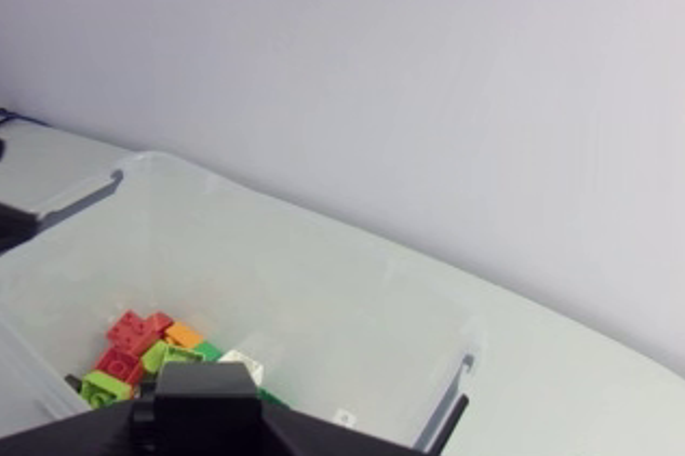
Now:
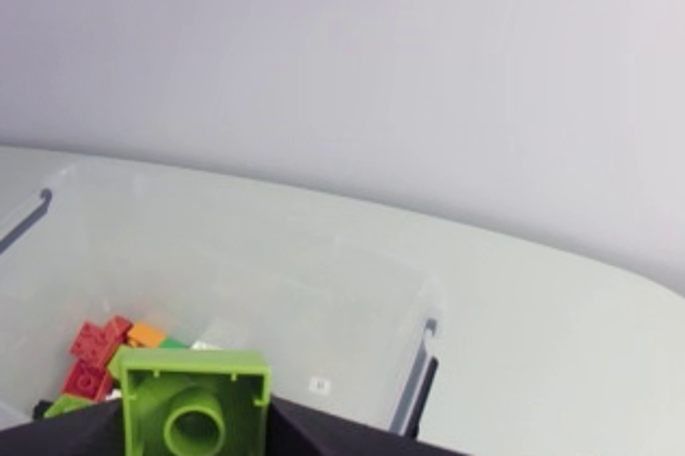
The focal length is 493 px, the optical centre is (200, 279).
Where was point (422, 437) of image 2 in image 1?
out of view
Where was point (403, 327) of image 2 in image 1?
[439, 364]
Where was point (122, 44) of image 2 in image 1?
[211, 55]
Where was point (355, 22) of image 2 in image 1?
[438, 72]
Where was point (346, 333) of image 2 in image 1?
[382, 364]
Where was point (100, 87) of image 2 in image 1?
[182, 94]
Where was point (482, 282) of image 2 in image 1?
[520, 348]
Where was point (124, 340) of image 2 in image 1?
[161, 335]
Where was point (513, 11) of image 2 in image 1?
[590, 85]
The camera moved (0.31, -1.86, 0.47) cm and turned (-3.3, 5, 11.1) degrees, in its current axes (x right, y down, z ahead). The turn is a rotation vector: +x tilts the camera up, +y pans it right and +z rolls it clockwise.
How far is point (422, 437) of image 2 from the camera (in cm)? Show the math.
In image 1: out of view, so can't triangulate
Depth ≈ 36.0 cm
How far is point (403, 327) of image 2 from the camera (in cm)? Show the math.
In image 1: (439, 364)
Lens distortion: too large to triangulate
Depth ≈ 27.3 cm
